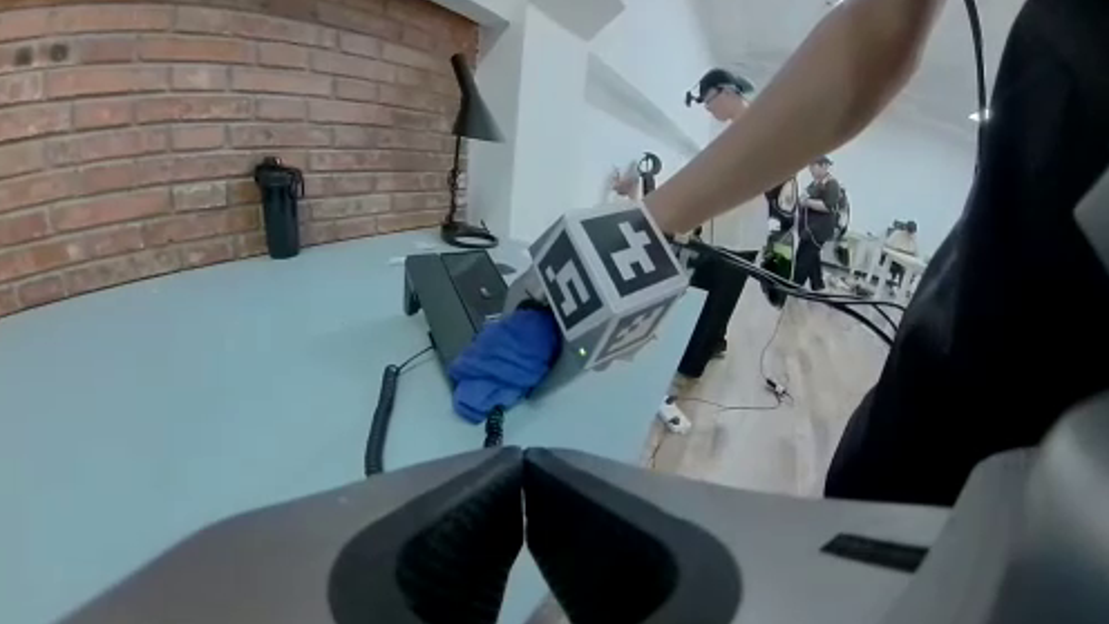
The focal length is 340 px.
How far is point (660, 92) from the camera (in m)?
2.007
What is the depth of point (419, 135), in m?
0.913
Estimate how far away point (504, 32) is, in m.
0.931
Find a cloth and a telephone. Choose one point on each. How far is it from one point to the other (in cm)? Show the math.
Cloth: pixel (506, 361), depth ~ 27.2 cm
Telephone: pixel (455, 289), depth ~ 40.3 cm
Offset across the image ~ 8.7 cm
Depth offset = 40.3 - 27.2 = 13.1 cm
Total distance = sqrt(offset across the image**2 + depth offset**2) = sqrt(8.7**2 + 13.1**2) = 15.7 cm
